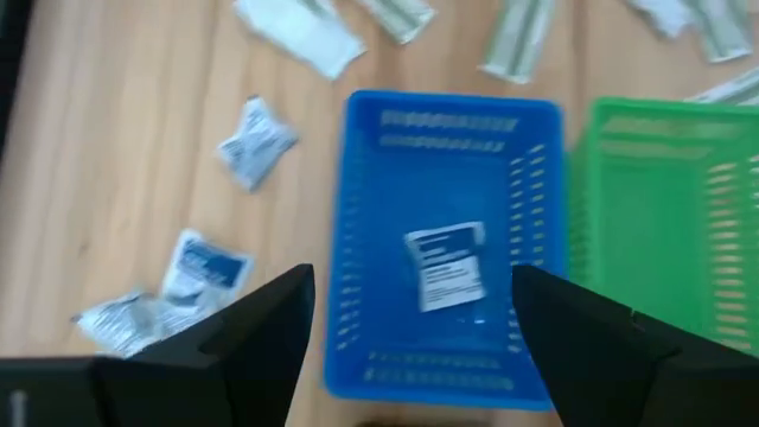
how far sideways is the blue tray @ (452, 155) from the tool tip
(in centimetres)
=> 3.4 centimetres to the right.
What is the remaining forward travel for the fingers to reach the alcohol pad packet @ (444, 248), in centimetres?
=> 12.2 centimetres.
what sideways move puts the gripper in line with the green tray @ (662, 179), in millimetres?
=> 172 millimetres to the right.
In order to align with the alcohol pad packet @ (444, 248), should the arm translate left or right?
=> Right.
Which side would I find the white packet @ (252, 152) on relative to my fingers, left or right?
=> Left.
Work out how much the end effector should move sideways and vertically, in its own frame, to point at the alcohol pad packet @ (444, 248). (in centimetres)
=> 2.7 centimetres to the right; 4.4 centimetres down.
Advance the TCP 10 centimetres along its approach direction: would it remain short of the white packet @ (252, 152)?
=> Yes.
